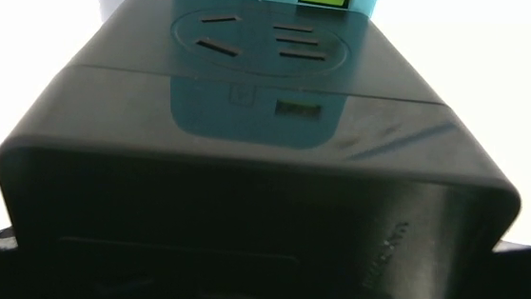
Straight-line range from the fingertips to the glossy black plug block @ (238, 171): 10.3 centimetres.
